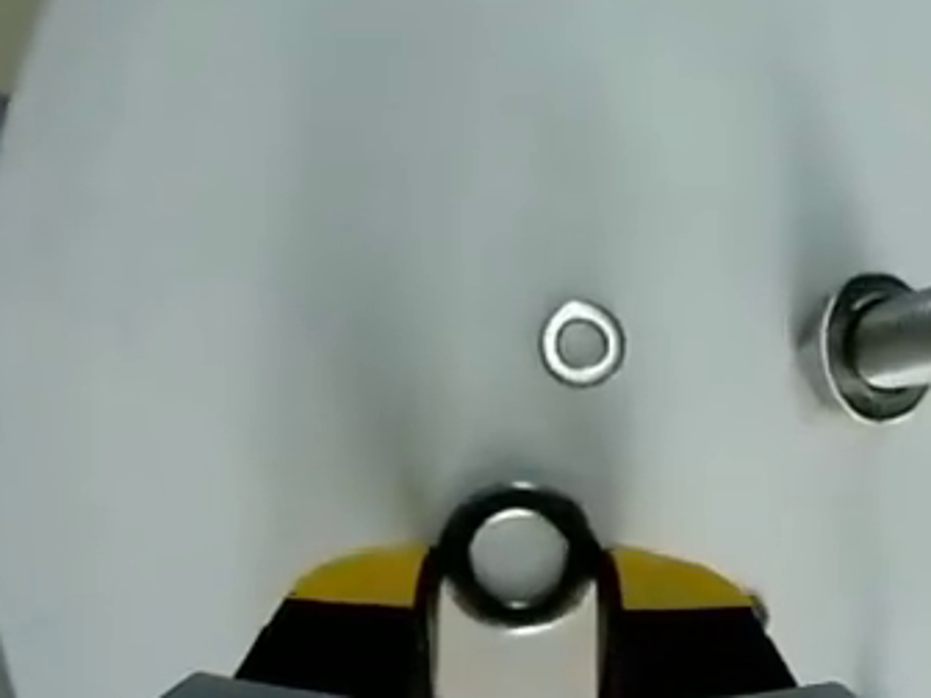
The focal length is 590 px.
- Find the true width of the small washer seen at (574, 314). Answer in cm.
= 1.8
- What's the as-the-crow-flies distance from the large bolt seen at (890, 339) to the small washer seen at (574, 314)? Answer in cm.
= 6.9
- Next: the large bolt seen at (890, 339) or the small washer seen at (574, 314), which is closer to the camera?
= large bolt
